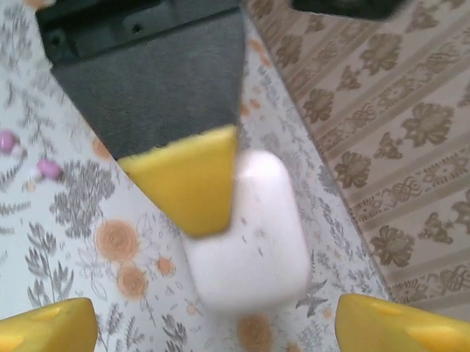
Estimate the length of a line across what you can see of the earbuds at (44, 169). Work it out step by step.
Actual size ≈ 2.7 cm
Endpoints: (31, 171), (61, 168)
Size in the image = √((61 - 31)² + (171 - 168)²) = 30 px
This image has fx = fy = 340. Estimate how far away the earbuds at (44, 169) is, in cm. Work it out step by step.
Depth = focal length · actual size / size in the image = 340 · 2.7 / 30 = 30.6 cm
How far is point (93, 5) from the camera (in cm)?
10.1
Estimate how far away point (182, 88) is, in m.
0.094
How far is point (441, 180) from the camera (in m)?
0.490
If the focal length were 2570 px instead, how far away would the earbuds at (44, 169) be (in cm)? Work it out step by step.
Depth = focal length · actual size / size in the image = 2570 · 2.7 / 30 = 231.3 cm
